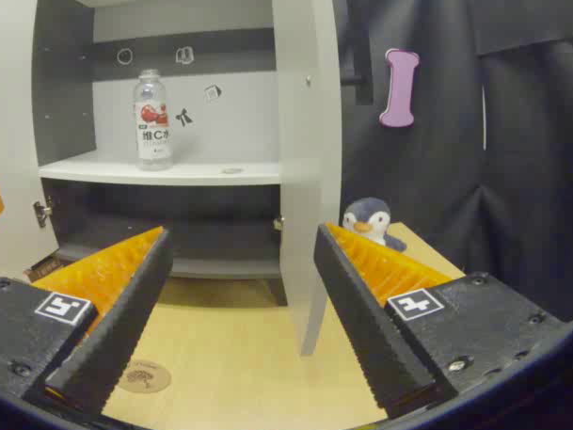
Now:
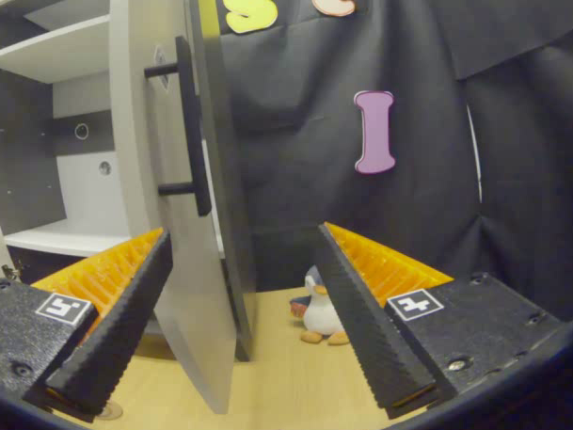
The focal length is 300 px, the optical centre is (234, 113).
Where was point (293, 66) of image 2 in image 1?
hidden
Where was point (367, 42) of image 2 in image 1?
[400, 6]
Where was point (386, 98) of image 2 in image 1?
[413, 59]
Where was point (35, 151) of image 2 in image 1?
[73, 75]
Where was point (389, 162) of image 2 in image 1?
[409, 119]
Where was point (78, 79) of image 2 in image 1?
[122, 5]
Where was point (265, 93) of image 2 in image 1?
hidden
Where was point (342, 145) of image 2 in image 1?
[369, 96]
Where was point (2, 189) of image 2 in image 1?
[41, 113]
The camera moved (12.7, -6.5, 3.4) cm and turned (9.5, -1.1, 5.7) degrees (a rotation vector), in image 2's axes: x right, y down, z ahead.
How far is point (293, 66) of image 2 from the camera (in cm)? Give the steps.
Match in image 1: hidden, so can't triangulate
Depth ≈ 91.6 cm
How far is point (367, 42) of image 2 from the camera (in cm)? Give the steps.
Match in image 1: (400, 6)
Lens distortion: too large to triangulate
Depth ≈ 87.2 cm
